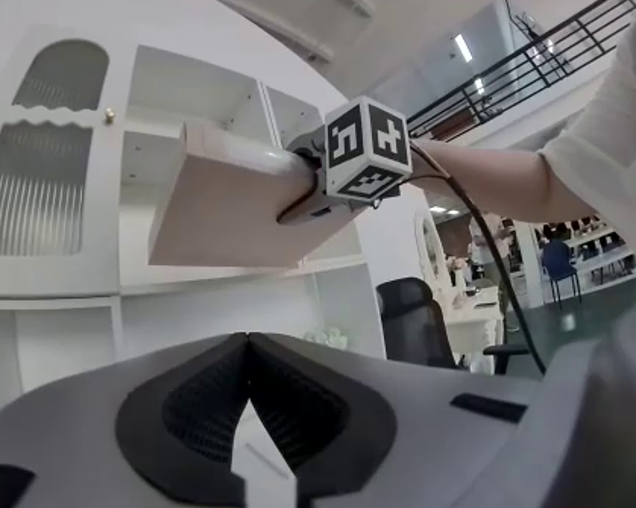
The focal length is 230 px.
<question>I'd like to know which is nearer the camera: the carton at column 223, row 220 or pixel column 422, row 55. Return JSON.</question>
<answer>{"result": "carton at column 223, row 220"}</answer>
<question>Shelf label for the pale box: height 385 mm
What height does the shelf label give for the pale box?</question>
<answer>385 mm</answer>
<question>How far does pixel column 311, row 267 lie from the point of view of this shot? In cm, please. Return JSON.</question>
<answer>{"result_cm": 56.9}</answer>
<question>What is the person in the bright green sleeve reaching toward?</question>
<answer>The sleeve is white, not bright green.</answer>
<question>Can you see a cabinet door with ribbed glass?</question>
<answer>Yes, on the left.</answer>
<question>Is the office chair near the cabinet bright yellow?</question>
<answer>No, the office chair near the cabinet is black.</answer>
